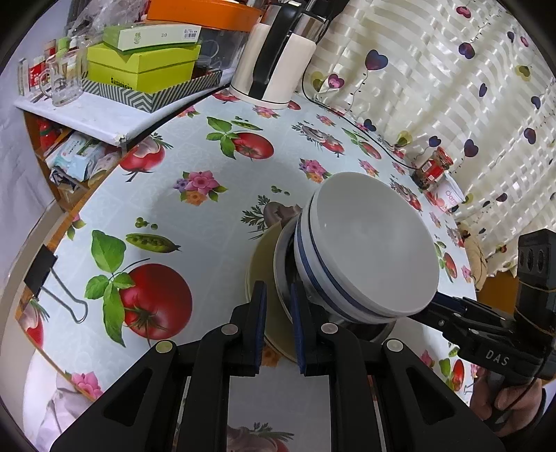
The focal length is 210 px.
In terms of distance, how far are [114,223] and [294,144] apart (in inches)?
11.77

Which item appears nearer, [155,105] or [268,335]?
[268,335]

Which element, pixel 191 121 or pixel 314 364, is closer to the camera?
pixel 314 364

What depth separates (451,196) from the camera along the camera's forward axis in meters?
0.468

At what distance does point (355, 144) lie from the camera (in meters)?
0.465

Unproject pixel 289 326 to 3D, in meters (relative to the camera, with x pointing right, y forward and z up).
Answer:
(0.010, 0.153, -0.071)

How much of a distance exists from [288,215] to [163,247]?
0.146 meters

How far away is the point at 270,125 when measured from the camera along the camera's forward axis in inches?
14.03

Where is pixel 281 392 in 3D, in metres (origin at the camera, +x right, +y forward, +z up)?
(0.004, 0.148, -0.137)

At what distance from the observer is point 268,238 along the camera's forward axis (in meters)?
0.183

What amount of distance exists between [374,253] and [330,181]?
54 mm

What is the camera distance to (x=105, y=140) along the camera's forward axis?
225 mm

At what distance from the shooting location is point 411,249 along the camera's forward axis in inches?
5.22

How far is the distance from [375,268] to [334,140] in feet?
1.264

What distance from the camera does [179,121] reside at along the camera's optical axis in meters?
0.275

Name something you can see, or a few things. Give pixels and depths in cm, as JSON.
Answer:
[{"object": "white plate", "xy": [283, 278], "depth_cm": 13.9}, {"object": "tomato-print tablecloth", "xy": [167, 216], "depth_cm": 19.6}]

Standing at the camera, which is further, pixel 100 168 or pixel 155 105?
pixel 100 168

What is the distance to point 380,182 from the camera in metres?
0.156
